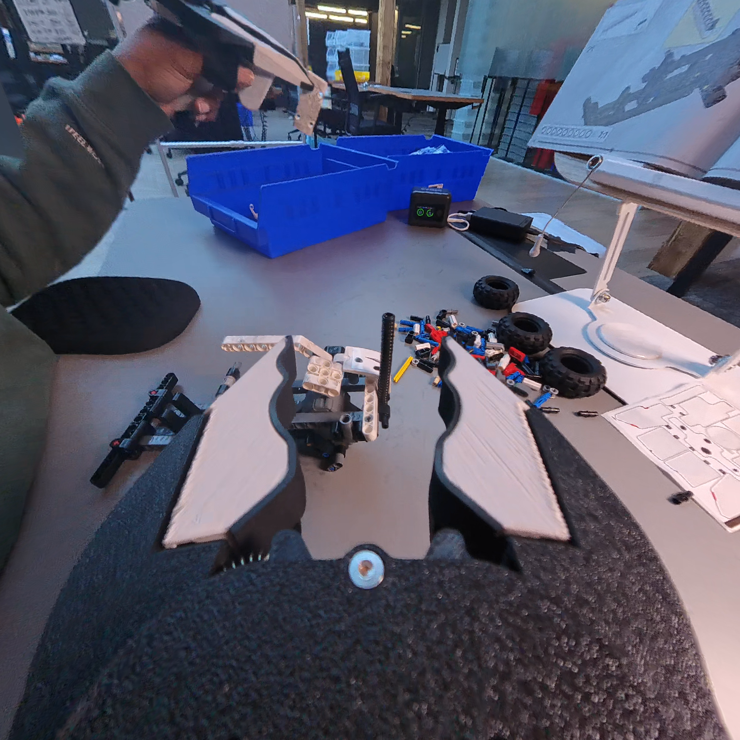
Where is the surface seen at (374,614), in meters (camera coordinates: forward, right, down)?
(0.047, 0.001, 0.037)

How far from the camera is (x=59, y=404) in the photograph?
26.1 cm

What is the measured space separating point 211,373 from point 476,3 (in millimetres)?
6859

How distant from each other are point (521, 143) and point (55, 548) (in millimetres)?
5969

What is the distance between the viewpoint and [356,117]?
10.125 feet

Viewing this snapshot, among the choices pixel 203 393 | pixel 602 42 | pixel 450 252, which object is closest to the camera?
pixel 203 393

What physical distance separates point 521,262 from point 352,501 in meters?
0.48

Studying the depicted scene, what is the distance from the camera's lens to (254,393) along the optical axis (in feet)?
0.32

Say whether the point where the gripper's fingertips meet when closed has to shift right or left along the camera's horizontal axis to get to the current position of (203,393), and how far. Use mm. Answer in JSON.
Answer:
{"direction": "left", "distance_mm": 149}

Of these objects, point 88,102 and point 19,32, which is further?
point 19,32

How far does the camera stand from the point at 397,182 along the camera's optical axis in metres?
0.62

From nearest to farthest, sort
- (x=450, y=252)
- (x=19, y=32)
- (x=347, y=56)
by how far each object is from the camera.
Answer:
1. (x=450, y=252)
2. (x=347, y=56)
3. (x=19, y=32)

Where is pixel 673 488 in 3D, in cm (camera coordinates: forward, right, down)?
(23.4, 22.9, 8.9)

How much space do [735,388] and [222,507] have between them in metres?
0.46

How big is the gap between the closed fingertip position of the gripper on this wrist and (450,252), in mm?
436

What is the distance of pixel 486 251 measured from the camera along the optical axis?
1.751ft

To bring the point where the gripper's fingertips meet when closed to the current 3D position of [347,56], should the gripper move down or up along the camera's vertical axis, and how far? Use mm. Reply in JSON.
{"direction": "up", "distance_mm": 2763}

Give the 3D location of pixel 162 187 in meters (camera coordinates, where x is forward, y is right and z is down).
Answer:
(2.902, -1.944, -1.709)

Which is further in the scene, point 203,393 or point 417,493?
point 203,393

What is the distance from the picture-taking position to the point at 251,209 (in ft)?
1.91

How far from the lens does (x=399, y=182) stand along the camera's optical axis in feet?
2.04

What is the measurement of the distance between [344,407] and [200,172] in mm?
527

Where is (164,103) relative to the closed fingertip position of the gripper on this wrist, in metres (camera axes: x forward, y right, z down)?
(0.176, -0.218, -0.268)

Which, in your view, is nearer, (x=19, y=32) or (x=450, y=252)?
(x=450, y=252)

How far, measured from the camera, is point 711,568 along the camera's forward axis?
19.5cm

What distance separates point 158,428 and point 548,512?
10.91 inches

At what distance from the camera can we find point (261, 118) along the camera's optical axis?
3281 millimetres
